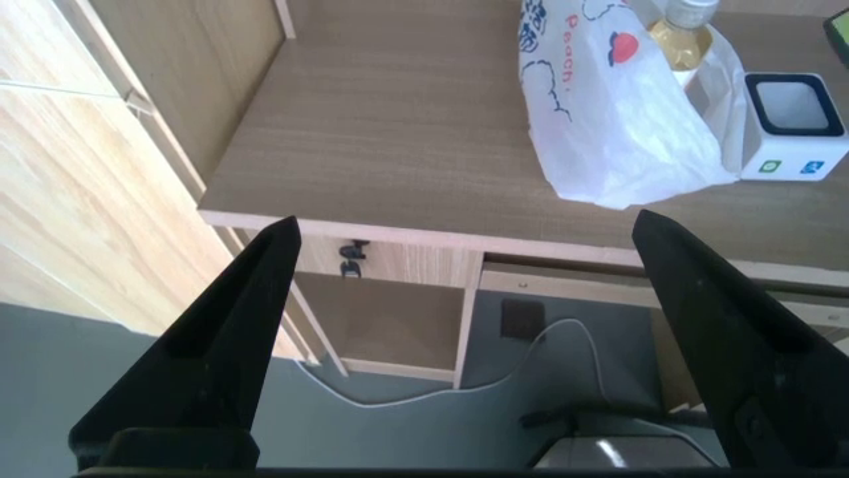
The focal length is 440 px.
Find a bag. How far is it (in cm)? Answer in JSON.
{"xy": [629, 146], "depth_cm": 39.4}
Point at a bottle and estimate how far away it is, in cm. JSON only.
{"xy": [679, 32], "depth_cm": 39.5}
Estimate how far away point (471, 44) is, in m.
0.649
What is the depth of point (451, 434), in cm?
102.5
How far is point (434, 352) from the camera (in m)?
1.007
